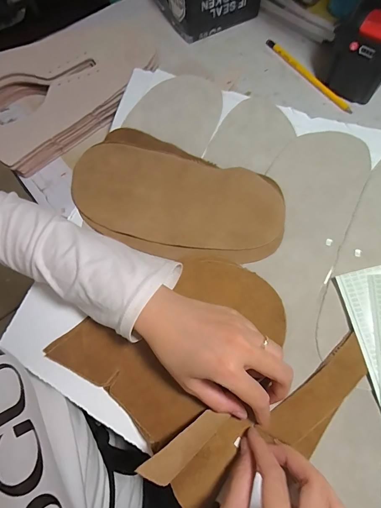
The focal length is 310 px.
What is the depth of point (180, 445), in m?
0.246
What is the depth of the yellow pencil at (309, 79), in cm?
44.3
